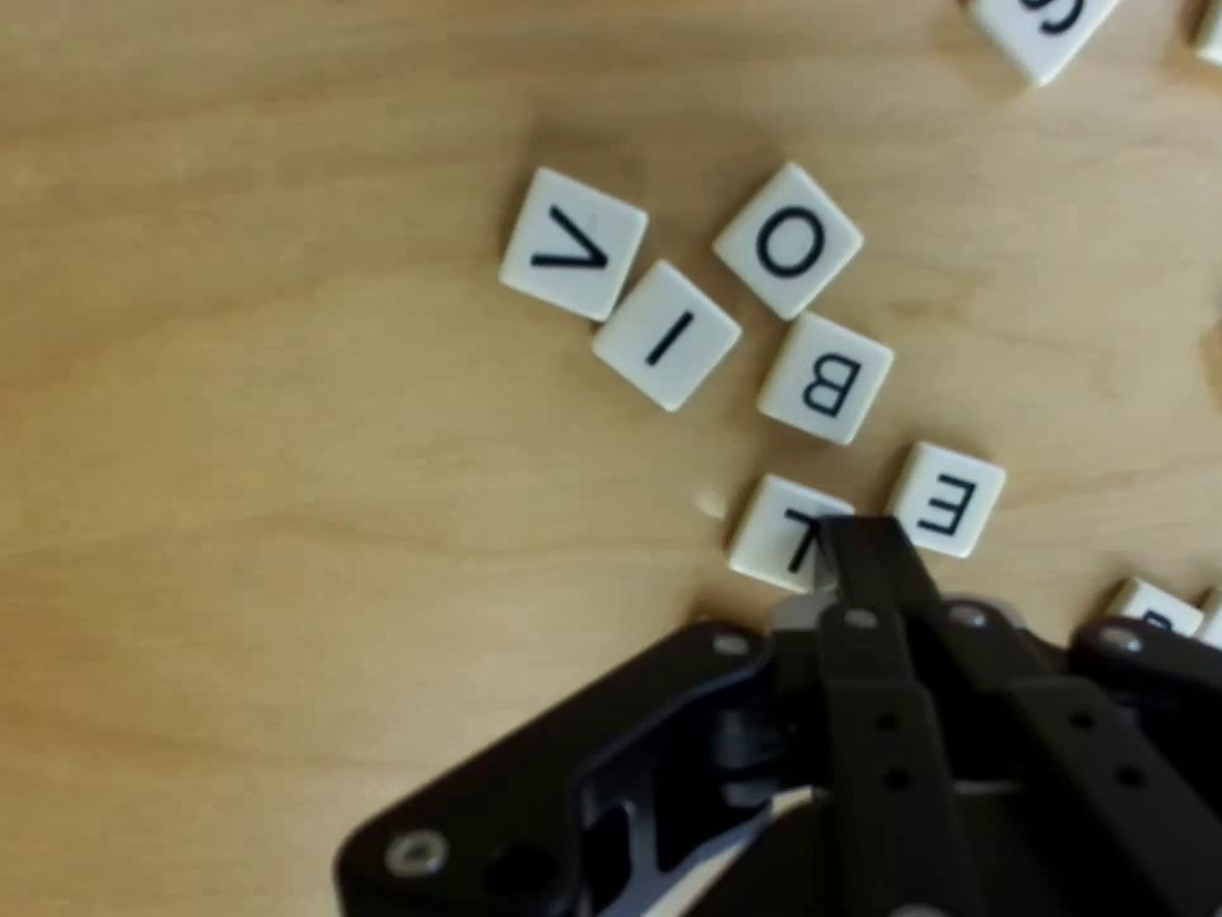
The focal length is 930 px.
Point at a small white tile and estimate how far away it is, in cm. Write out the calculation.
Position in the image: (789, 240)
Edge pixels: (747, 285), (831, 200)
Size in pixels = sqrt((831 - 747)^2 + (285 - 200)^2) = 120 px
Actual size: about 1.9 cm
Distance = focal length * actual size / size in pixels = 930 * 1.9 / 120 = 14.7 cm
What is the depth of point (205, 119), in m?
0.13
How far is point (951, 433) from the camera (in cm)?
17.2
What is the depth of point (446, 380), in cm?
15.3
